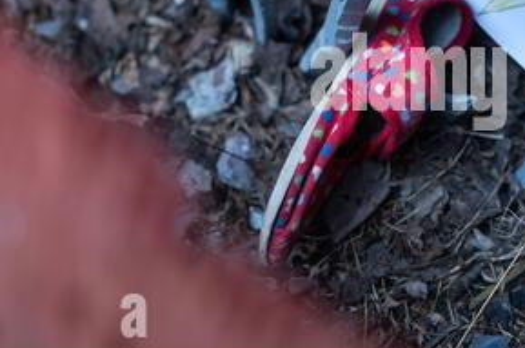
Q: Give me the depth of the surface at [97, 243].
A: 72.0 centimetres
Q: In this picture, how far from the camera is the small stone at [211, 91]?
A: 82.1 centimetres
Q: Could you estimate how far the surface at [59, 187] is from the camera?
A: 73.0 centimetres
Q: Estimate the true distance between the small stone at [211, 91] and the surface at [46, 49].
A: 9.8 centimetres
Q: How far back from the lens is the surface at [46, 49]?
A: 82.9 centimetres
